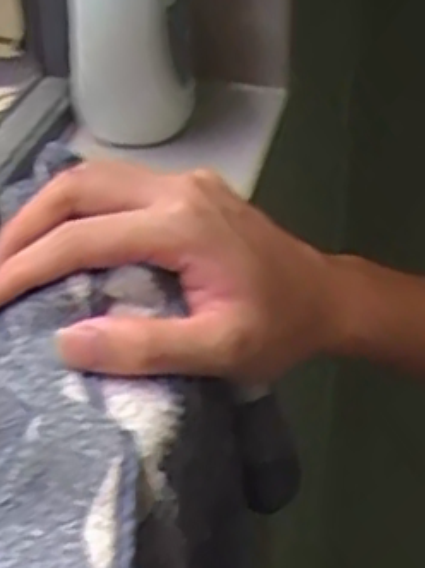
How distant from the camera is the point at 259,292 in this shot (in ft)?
1.280

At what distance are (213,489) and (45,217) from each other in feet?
0.599

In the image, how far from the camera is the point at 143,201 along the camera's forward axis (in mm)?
396

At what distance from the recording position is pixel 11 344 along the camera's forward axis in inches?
15.04

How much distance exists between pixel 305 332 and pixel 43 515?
0.452 feet

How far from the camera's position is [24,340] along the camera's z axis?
0.385 meters

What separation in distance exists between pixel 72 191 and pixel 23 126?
0.185m

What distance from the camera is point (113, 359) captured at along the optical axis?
1.204 feet

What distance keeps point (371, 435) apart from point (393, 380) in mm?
32

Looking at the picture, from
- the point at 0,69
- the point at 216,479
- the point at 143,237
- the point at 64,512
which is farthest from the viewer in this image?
the point at 0,69

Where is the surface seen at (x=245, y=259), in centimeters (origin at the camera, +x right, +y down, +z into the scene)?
(1.3, -0.9, 38.9)

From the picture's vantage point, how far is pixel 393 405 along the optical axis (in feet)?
1.767

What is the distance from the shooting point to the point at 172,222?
383 mm

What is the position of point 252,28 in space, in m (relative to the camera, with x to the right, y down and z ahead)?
(0.024, -0.154, 0.595)

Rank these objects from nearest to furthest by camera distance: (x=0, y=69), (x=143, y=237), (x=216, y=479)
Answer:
(x=143, y=237), (x=216, y=479), (x=0, y=69)

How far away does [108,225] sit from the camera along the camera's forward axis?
38.6 cm

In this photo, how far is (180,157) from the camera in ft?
1.752

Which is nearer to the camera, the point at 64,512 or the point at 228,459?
the point at 64,512

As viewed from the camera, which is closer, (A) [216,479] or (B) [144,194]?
(B) [144,194]

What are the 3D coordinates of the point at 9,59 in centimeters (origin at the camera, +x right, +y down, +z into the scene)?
(-13.2, -14.6, 64.2)

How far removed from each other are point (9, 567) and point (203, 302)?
0.132 meters

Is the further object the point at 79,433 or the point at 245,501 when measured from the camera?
the point at 245,501

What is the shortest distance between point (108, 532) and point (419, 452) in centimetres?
28.0
